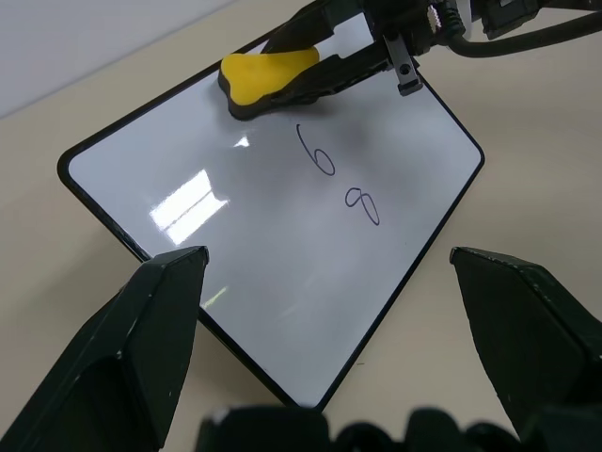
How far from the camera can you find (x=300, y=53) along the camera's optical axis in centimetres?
21.9

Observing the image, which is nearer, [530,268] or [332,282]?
[530,268]

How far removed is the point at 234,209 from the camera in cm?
21.1

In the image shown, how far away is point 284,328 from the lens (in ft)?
0.683

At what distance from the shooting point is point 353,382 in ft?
0.749

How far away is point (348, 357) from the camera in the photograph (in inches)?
8.90

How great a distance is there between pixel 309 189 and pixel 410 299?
107 mm

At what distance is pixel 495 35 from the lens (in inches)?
7.45

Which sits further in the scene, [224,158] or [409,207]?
[409,207]

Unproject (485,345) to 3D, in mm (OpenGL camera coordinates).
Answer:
(43, -27, -86)

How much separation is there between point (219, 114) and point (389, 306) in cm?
16.8

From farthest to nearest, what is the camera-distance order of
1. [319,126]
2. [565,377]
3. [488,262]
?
[319,126] > [488,262] > [565,377]

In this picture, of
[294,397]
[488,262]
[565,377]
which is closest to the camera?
[565,377]

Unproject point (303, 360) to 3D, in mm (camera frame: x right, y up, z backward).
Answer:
(1, -75, -209)

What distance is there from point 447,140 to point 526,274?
292 mm

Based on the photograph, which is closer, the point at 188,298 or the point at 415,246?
the point at 188,298

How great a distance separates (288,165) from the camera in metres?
0.237

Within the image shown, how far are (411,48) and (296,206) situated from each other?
10.9 cm

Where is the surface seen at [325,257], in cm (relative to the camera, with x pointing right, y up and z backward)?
(1.6, -1.8, -23.6)

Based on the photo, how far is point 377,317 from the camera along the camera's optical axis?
9.55 inches

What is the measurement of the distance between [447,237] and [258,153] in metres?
0.169

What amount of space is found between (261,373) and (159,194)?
109 mm

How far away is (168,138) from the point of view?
0.676 ft
